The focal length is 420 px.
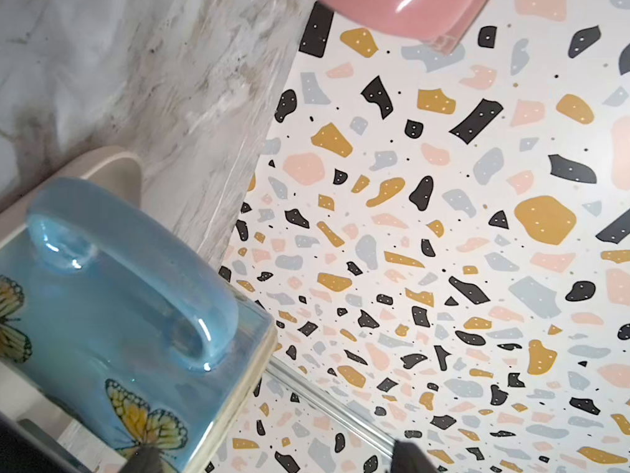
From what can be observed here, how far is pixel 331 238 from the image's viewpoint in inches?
25.74

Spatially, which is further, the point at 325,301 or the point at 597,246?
the point at 325,301

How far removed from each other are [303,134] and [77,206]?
1.443ft

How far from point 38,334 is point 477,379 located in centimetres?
70.6

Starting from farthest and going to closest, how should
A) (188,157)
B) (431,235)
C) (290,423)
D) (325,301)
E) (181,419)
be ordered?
(290,423) > (325,301) > (431,235) > (188,157) > (181,419)

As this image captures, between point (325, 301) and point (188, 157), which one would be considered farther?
point (325, 301)

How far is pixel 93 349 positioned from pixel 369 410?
859 mm

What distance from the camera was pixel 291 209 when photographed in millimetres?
644

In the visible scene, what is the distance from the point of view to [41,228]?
0.466 feet

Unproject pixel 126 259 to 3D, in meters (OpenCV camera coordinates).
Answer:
(-0.060, 0.007, 0.129)

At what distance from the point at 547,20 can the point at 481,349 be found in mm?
452

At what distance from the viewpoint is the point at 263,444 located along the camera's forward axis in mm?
881

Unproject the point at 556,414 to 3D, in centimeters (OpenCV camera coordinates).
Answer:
(37.9, 26.3, 70.3)

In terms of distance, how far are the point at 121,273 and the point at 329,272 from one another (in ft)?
1.817

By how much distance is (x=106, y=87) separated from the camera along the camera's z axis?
17.6 cm

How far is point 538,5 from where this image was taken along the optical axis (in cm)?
37.7

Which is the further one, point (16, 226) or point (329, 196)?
point (329, 196)

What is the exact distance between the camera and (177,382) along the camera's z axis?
0.514 ft

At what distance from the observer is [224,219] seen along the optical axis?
1.819ft

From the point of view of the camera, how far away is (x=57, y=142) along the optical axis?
0.541ft

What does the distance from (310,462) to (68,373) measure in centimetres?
85.0

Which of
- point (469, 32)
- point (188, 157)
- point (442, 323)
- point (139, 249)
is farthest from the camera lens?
point (442, 323)

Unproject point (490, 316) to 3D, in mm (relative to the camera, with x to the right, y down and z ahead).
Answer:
(247, 107, 626)
